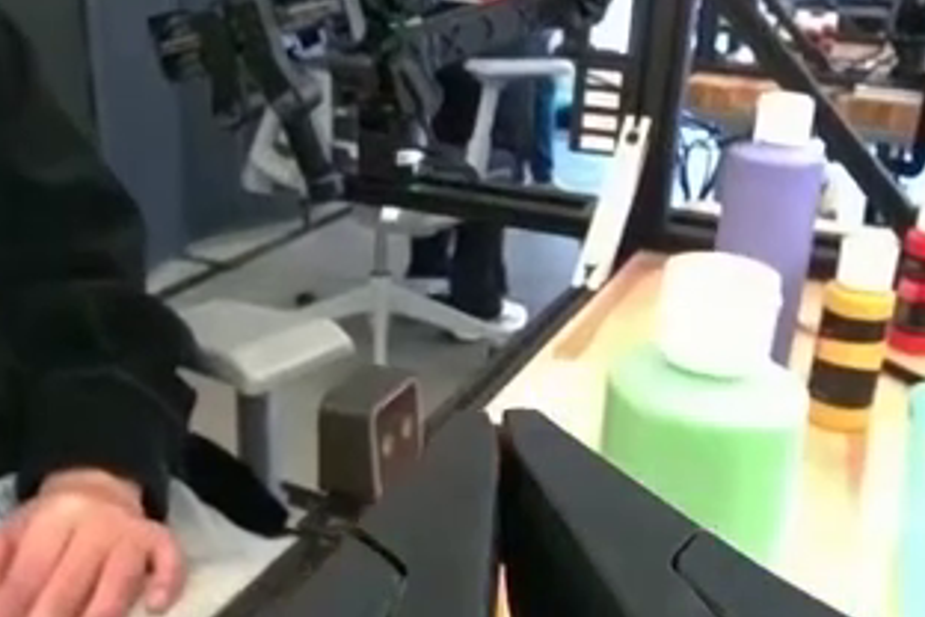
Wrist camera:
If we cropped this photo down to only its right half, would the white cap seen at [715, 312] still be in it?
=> Yes
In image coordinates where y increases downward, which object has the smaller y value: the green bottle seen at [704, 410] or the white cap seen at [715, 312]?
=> The white cap
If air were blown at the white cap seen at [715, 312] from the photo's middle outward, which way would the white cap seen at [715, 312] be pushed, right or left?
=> Right
